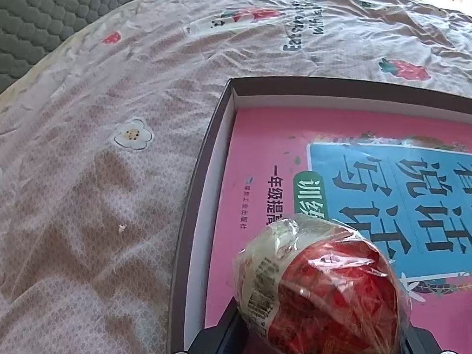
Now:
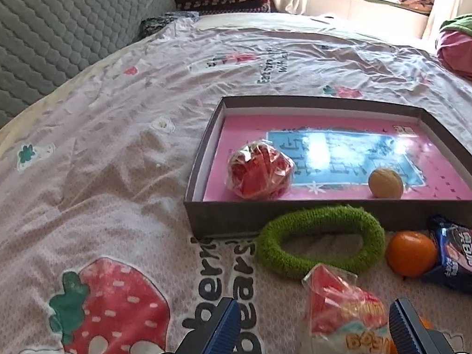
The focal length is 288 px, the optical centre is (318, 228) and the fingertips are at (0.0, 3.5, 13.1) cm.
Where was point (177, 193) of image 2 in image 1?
[158, 297]
